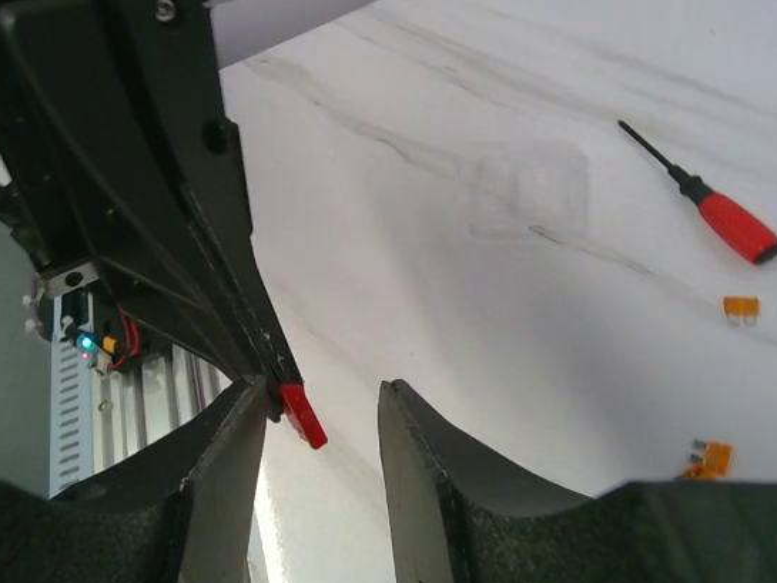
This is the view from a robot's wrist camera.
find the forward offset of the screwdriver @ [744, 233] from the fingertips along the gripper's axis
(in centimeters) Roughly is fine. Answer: 20 centimeters
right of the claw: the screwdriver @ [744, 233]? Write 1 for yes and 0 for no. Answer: 1
